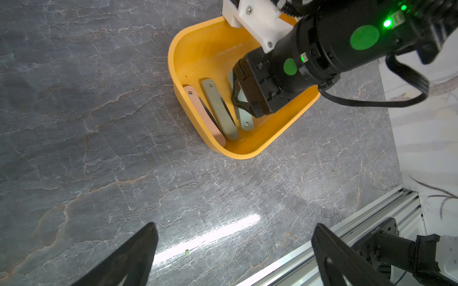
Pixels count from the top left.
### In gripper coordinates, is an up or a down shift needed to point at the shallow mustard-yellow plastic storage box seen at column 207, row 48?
Up.

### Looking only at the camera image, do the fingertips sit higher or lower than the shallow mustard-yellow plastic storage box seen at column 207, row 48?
Lower.

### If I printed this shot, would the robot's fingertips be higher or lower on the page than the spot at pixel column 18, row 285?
Higher.

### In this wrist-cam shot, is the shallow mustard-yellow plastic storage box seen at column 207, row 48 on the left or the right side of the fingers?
Left.

